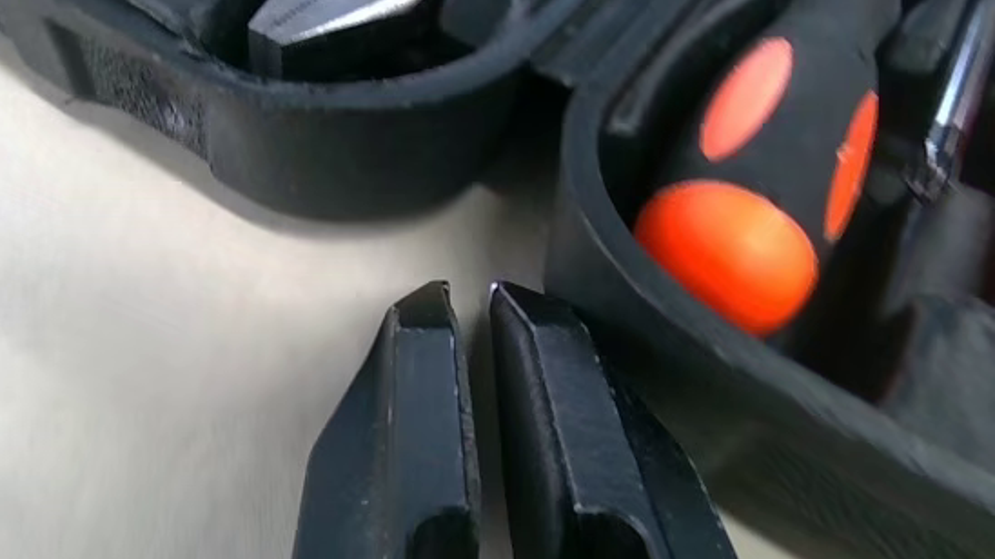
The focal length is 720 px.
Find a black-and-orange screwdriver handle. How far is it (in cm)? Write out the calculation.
Location: (754, 200)
Endpoints: (717, 88), (866, 167)
Size in the image = √((866 - 717)² + (167 - 88)²) = 169 px
True size ≈ 2.2 cm
Depth = focal length × true size / size in the image = 720 × 2.2 / 169 = 9.4 cm
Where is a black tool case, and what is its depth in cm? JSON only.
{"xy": [839, 431], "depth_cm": 6.3}
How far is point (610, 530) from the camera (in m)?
0.059
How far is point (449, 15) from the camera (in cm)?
11.0
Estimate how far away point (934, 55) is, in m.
0.114
